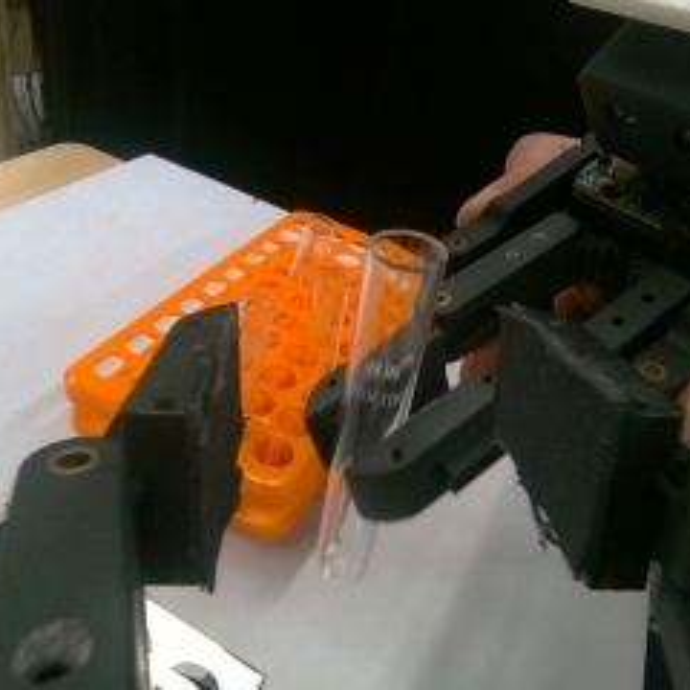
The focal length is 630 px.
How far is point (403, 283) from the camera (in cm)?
12.0
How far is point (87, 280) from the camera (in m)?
0.428
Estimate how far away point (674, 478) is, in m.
0.074
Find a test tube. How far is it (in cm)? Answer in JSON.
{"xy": [406, 254], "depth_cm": 11.9}
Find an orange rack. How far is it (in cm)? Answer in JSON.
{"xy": [280, 464], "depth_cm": 28.0}
